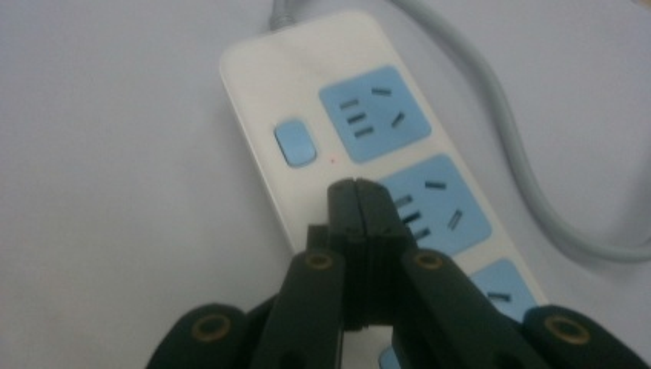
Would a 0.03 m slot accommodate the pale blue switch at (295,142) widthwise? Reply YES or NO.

YES

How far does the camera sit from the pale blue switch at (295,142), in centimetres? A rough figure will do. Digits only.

12

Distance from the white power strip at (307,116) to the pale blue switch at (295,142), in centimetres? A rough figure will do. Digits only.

1

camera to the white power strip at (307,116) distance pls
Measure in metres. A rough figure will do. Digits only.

0.13

